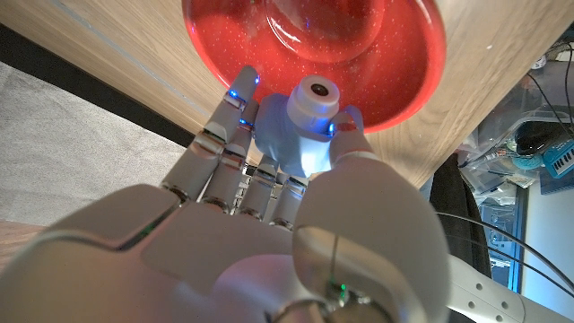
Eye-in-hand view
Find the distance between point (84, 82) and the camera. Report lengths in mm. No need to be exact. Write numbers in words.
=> Four hundred forty-five millimetres
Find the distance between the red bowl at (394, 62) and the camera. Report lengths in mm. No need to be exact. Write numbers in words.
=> One hundred forty-three millimetres
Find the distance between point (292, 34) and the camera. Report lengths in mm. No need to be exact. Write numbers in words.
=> One hundred seventy-two millimetres
